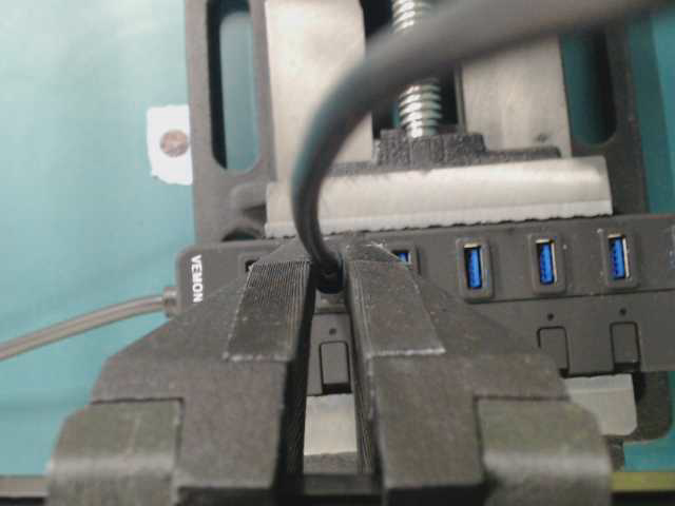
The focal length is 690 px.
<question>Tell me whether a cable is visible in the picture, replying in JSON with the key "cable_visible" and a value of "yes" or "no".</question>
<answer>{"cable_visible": "yes"}</answer>
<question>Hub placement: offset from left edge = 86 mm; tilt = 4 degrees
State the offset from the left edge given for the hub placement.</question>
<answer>86 mm</answer>
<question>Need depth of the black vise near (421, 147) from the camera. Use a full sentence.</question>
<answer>In this image, the depth of the black vise near (421, 147) is roughly 0.208 metres.</answer>
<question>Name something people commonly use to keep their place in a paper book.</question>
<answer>A bookmark</answer>
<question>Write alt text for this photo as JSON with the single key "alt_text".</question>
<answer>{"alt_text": "Dark gripper jaws around a cable above a black USB hub held in a metal vise"}</answer>
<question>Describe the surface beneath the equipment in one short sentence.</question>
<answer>The equipment is on a plain teal surface.</answer>
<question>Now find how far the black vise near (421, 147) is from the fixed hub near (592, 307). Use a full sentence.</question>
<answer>The estimated distance from the black vise near (421, 147) to the fixed hub near (592, 307) is 0.068 metres.</answer>
